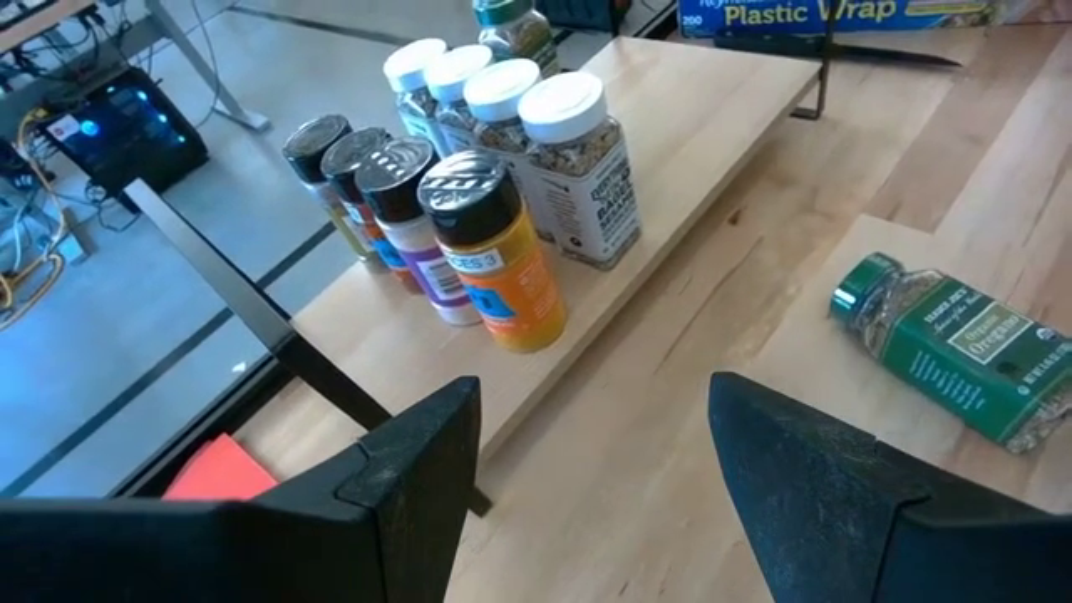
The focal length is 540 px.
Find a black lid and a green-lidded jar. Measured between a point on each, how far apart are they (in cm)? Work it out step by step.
Black lid: pixel (471, 200), depth ≈ 23.6 cm
Green-lidded jar: pixel (984, 359), depth ≈ 24.2 cm
Offset in the image plane ≈ 24.0 cm
Depth offset = 24.2 − 23.6 = 0.6 cm
Total distance = √(offset in the image plane² + depth offset²) = √(24.0² + 0.6²) = 24.0 cm
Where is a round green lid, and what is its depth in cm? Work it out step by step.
Pixel: (876, 265)
Edge pixels: (832, 314), (890, 256)
Size in pixels = √((890 − 832)² + (314 − 256)²) = 82 px
Real size ≈ 4.2 cm
Distance = focal length × real size / size in pixels = 540 × 4.2 / 82 = 27.7 cm
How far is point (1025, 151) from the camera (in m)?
0.358
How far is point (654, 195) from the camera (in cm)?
36.7
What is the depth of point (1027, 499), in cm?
24.0
